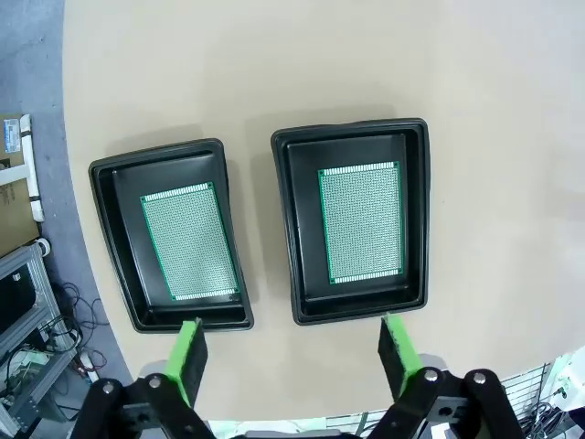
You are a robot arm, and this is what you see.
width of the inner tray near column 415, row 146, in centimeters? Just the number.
13.5
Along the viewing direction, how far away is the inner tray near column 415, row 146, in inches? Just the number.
10.9
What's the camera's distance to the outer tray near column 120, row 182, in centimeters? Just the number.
30.2
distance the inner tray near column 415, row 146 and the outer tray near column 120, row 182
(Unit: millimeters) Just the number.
289
